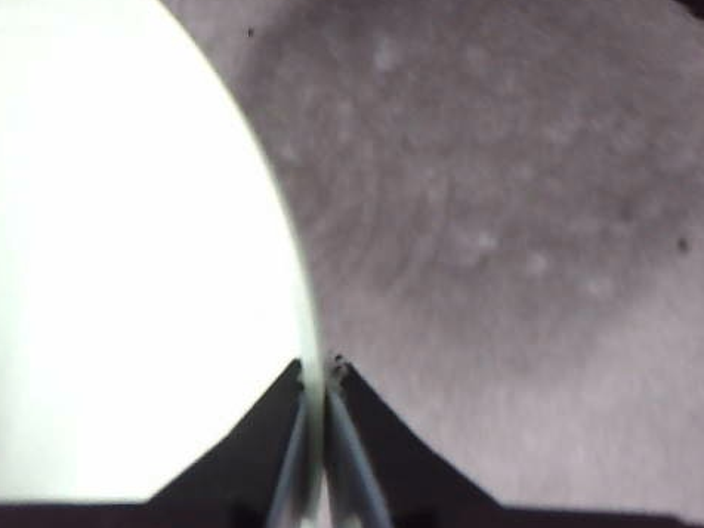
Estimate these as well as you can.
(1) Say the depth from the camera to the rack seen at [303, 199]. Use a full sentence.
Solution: I don't see any rack in this image.
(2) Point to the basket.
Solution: This photo doesn't show any basket.
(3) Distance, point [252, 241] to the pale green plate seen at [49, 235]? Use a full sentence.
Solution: Measured in 3D, the distance from point [252, 241] to the pale green plate seen at [49, 235] is 2.7 inches.
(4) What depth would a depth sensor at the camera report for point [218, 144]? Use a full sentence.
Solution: The camera sees point [218, 144] at a depth of 5.7 inches.
